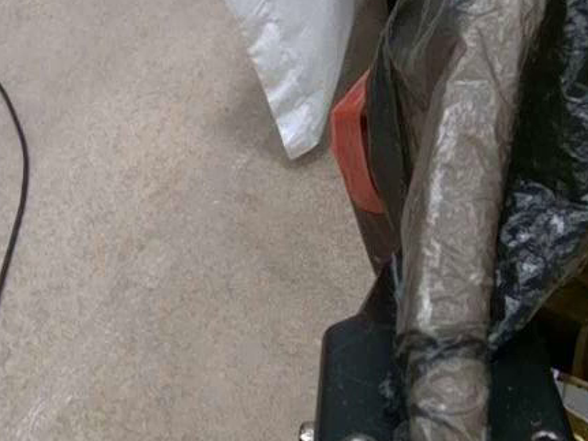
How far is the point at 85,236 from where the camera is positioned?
2.689 feet

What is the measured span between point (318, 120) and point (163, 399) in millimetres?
295

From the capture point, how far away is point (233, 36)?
98.6 centimetres

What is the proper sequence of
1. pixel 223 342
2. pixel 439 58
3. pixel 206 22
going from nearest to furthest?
1. pixel 439 58
2. pixel 223 342
3. pixel 206 22

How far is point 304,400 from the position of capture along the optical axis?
0.635m

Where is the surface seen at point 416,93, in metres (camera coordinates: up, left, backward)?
(0.021, -0.027, -0.144)

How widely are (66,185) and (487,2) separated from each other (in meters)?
0.815

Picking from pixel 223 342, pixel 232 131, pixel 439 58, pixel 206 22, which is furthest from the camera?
pixel 206 22

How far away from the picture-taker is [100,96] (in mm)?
971

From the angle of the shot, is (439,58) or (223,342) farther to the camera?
(223,342)

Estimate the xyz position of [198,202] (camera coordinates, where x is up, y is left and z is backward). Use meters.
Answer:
(0.016, 0.110, -0.810)

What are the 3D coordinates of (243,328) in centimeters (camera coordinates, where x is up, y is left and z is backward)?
(-8.3, 5.0, -69.6)

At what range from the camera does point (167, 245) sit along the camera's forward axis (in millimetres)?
784

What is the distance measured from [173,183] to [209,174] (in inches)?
1.75

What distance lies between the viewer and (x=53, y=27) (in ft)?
3.607

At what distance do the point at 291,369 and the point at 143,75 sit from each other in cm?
46.2

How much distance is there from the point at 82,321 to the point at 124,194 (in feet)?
0.480

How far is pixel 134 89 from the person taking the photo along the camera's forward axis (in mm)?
963

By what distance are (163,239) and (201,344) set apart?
135 millimetres

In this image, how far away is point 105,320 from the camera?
742 mm

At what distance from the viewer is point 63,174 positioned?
89.3cm

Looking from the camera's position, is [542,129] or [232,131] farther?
[232,131]
